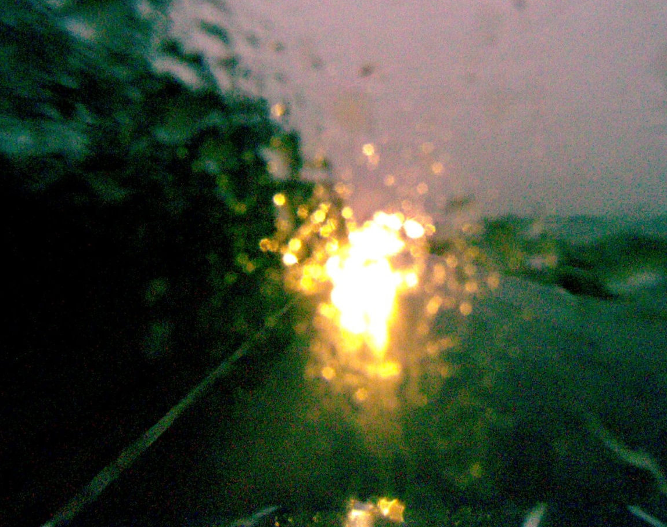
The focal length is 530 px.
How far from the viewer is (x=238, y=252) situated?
30.7 m

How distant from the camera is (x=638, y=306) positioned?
12366mm

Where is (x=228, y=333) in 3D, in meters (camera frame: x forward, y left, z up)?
(9.96, 1.93, -1.27)

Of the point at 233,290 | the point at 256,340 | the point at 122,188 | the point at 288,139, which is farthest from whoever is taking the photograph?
the point at 288,139

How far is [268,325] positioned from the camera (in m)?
10.1

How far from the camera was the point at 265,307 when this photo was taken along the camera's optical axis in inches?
529

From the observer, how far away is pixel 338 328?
9459 mm

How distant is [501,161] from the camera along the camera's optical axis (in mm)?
2826

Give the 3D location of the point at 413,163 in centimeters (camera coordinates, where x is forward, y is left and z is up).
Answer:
(258, -40, 49)

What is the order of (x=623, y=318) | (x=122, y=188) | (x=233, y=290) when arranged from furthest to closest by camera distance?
(x=233, y=290)
(x=122, y=188)
(x=623, y=318)

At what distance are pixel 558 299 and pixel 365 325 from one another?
6301 mm

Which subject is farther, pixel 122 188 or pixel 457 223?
pixel 122 188

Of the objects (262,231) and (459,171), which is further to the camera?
(262,231)

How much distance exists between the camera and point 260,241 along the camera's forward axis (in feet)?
121

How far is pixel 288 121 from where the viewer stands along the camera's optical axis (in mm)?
36082

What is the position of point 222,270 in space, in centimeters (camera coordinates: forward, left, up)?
(2703, 558, -31)

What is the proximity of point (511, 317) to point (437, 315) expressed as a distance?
1.45 metres

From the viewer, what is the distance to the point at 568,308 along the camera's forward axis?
11.7 meters

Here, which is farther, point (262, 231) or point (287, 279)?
point (262, 231)

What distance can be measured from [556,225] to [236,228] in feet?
118

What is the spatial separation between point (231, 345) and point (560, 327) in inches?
225

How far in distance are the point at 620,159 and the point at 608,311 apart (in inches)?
399

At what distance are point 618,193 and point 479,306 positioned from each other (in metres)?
10.0
